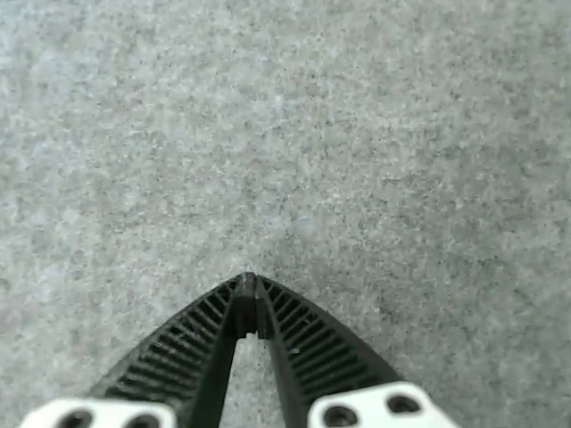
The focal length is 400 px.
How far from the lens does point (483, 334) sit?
12.6cm

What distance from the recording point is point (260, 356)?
0.428 feet

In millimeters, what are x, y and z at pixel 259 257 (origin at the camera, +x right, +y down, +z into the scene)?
(-6, 16, 136)

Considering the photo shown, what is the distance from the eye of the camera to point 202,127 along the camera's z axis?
144 millimetres

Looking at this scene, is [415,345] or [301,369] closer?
[301,369]

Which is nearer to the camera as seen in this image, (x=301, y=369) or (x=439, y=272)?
(x=301, y=369)

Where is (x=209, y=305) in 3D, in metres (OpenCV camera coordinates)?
(-0.018, 0.025, 0.106)

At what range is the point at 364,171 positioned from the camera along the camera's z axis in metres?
0.136

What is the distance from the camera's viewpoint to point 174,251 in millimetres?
140

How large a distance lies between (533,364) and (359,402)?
8.3 cm

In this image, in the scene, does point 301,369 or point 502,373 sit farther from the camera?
point 502,373

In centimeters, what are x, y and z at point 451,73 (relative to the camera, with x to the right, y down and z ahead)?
(5.8, -4.6, 13.8)

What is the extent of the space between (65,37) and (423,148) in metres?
0.137

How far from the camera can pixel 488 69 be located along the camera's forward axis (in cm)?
13.7

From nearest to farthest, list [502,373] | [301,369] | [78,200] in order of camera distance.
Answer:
[301,369] < [502,373] < [78,200]

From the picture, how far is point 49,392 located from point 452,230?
14.4 centimetres

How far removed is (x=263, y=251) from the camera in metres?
0.136

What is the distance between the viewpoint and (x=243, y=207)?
13.9 centimetres

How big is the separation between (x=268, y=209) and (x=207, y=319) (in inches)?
1.89

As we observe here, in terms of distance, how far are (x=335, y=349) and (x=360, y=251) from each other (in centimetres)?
4.9

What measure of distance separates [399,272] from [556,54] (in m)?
0.089

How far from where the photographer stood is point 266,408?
12.8cm

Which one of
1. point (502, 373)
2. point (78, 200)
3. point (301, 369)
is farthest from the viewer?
point (78, 200)
